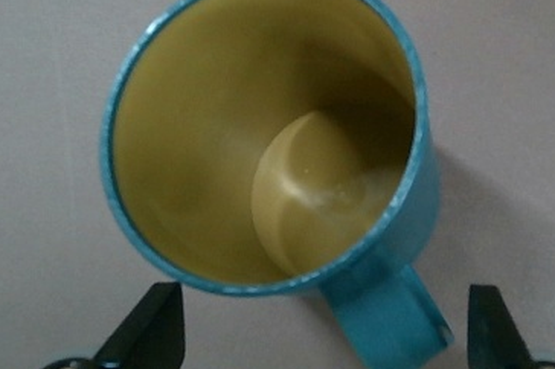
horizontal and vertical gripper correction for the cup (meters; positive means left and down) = +0.025, -0.038
